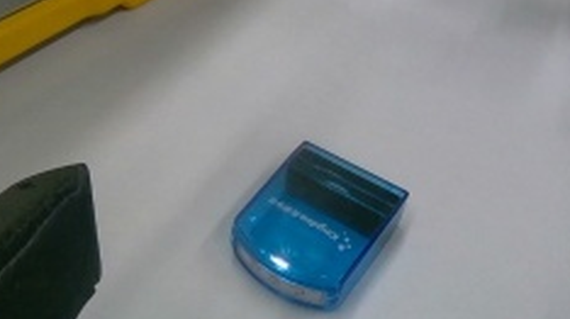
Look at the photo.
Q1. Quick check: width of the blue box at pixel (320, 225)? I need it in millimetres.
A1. about 50 mm

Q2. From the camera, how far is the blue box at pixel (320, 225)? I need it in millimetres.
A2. about 199 mm

